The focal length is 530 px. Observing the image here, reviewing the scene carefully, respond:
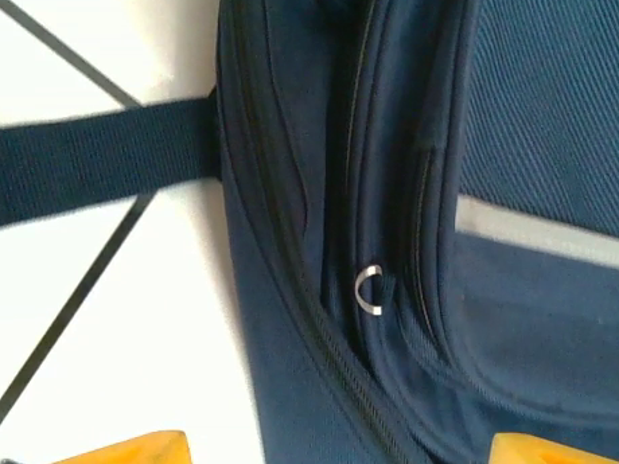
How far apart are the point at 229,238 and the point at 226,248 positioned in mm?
13

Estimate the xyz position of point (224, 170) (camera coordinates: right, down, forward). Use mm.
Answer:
(-25, -18, 159)

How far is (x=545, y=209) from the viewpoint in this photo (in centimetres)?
16.8

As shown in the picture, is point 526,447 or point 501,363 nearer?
point 526,447

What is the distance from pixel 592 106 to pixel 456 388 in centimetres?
10.4

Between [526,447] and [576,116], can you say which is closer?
[526,447]

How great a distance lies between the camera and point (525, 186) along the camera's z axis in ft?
0.538

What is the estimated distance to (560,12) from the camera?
0.168 meters

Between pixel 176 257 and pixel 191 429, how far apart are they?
54 mm

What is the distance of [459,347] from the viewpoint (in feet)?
0.485

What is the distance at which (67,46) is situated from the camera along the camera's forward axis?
0.150m

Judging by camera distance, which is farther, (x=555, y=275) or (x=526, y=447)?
(x=555, y=275)

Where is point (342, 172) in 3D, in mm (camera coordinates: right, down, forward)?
(10, -17, 155)

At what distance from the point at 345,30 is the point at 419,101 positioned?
0.127 feet

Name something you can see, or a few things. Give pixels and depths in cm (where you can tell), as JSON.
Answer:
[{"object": "silver zipper ring", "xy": [370, 289]}, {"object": "bag", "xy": [579, 179], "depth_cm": 17.5}, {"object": "black strap", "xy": [41, 179], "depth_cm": 14.4}]

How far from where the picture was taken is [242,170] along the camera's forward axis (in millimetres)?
153

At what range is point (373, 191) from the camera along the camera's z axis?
15.1 centimetres

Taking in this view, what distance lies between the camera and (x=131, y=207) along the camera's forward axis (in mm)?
158
